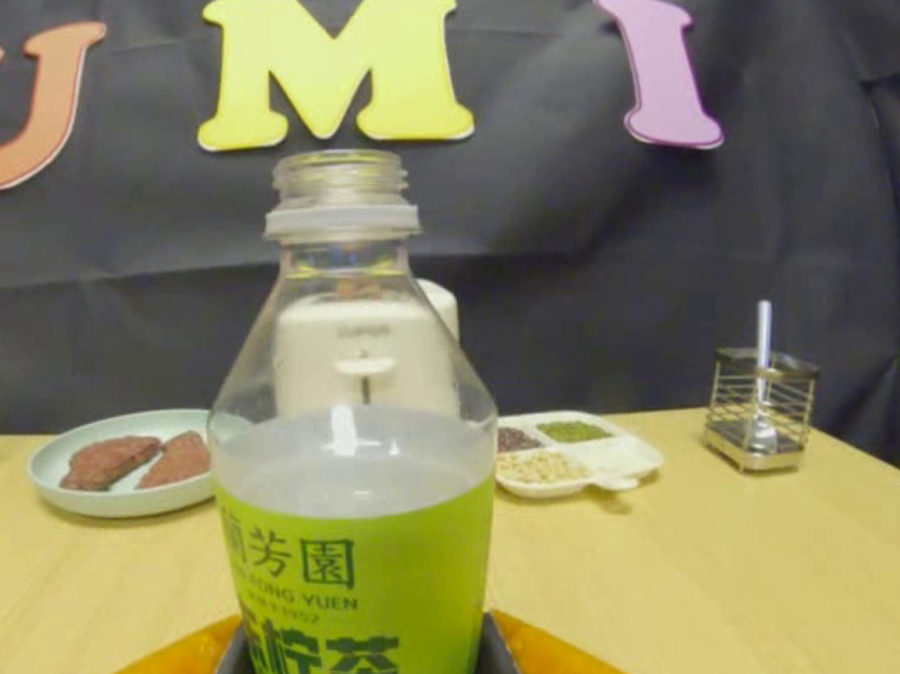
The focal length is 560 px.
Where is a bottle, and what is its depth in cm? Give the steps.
Position in the image: (350, 422)
Endpoints: (215, 478), (490, 488)
Span in pixels = √((490 - 215)² + (488 - 478)²) = 275 px
Real span ≈ 5.4 cm
Depth = focal length × real span / span in pixels = 560 × 5.4 / 275 = 11.0 cm
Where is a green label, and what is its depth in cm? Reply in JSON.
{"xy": [358, 584], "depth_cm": 9.9}
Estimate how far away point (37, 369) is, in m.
0.619
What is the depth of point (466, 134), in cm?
60.4
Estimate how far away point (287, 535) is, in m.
0.100
